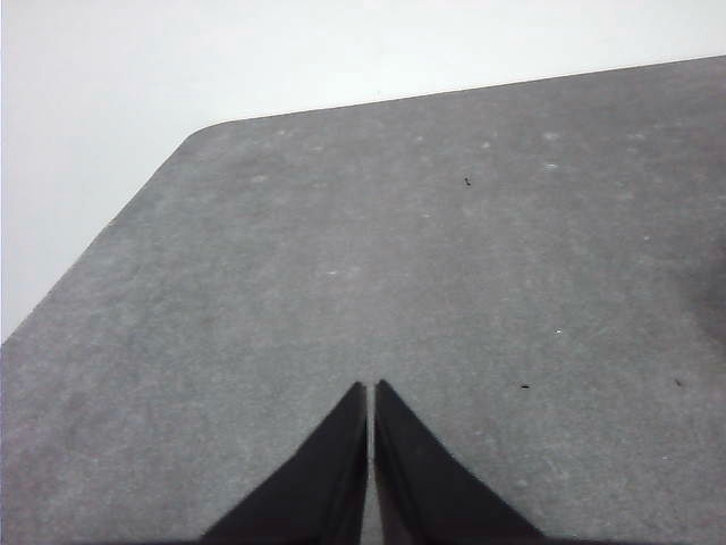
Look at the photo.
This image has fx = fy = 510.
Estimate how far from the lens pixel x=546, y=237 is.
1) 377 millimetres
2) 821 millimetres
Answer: 1
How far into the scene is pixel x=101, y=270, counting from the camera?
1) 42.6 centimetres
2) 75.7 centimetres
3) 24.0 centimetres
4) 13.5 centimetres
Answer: 1
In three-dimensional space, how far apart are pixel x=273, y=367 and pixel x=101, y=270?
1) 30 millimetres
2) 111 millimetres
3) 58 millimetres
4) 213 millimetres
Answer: 4
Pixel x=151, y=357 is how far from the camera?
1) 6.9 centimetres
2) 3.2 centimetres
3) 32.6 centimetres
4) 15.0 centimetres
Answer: 3
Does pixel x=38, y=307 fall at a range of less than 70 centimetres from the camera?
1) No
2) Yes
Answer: 2
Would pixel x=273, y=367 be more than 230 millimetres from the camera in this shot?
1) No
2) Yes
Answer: 2
